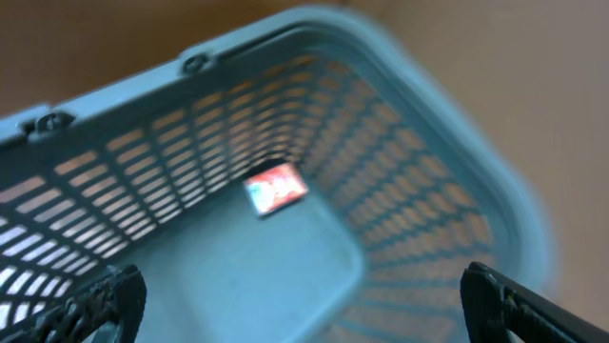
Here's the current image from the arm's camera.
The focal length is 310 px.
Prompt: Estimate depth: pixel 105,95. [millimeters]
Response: The depth is 208 mm.

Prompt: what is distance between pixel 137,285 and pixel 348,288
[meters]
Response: It comes to 0.383 m.

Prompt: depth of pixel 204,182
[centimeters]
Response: It's about 38.8 cm away.

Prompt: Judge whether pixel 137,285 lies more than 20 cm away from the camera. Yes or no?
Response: no

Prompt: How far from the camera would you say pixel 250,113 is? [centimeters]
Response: Estimated at 33.8 cm.

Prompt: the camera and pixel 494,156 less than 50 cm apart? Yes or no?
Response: yes

